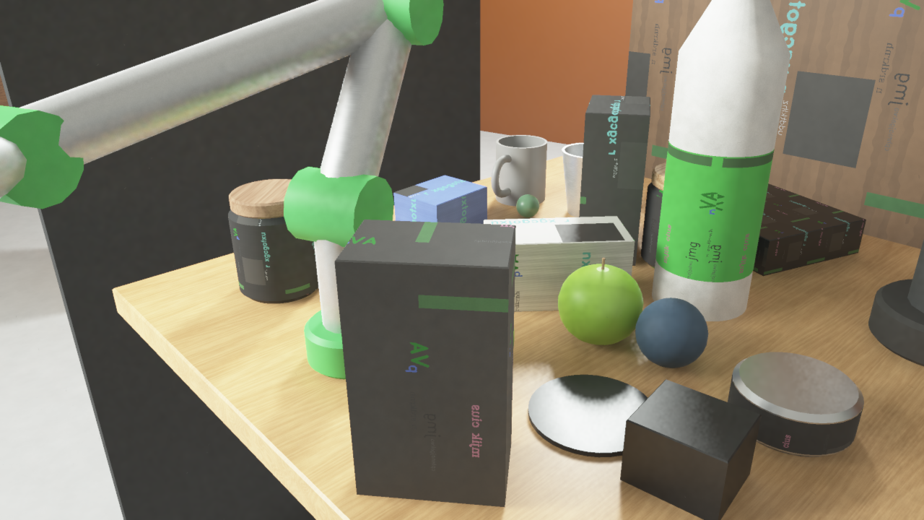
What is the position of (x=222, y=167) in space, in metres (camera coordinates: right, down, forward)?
(-0.333, -0.129, 0.979)

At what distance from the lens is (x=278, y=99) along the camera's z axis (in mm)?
1004

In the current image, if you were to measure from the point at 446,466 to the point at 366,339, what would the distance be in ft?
0.320

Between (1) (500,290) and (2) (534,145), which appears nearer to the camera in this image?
(1) (500,290)

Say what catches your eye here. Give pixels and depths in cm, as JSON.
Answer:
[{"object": "box", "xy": [689, 449], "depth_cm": 41.3}, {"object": "can", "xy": [798, 403], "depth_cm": 47.1}]

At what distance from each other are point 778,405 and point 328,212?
33.8 centimetres

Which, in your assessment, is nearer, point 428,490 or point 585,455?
point 428,490

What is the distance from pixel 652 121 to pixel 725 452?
0.888 m

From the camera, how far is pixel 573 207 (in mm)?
888

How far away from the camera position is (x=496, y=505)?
435 millimetres

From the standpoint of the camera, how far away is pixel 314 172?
53.3 centimetres

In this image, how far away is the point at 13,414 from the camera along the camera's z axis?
64.28 inches

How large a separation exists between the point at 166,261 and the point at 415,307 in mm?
694

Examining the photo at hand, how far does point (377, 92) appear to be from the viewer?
1.747 feet

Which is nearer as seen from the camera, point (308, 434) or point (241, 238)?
point (308, 434)

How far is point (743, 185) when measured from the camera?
1.939 feet

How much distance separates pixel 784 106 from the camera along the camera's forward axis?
103.2 centimetres

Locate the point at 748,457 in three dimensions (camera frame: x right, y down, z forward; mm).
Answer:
(181, 124, 442)
